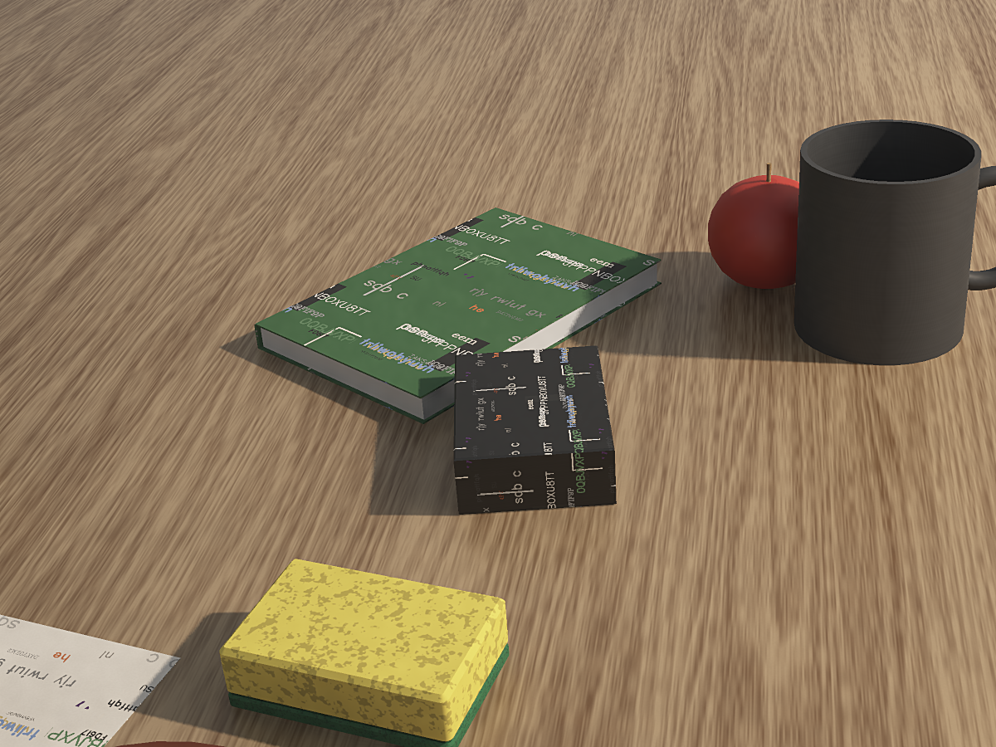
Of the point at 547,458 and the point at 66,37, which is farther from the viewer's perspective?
the point at 66,37

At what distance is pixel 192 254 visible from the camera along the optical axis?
900 mm

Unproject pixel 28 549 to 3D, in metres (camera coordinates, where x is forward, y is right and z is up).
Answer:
(0.639, -0.204, -0.077)

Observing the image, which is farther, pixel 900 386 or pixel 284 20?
pixel 284 20

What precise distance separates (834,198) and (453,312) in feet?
0.673

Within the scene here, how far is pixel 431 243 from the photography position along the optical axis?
33.58 inches

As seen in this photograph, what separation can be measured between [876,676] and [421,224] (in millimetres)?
471

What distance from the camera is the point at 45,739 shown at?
1.755ft

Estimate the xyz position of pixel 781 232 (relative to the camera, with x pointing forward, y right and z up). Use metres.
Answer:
(0.770, 0.148, 0.074)

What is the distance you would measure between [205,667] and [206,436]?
0.172 m

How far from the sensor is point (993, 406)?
68.8 centimetres

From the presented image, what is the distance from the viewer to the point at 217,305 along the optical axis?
83.7 cm

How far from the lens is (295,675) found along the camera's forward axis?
52.0cm

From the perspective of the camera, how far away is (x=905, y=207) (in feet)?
2.247

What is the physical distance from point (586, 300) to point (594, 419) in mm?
144

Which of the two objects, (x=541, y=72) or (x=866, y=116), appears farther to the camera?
(x=541, y=72)

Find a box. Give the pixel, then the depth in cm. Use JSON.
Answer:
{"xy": [532, 431], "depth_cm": 64.1}

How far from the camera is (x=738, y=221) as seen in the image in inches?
30.58
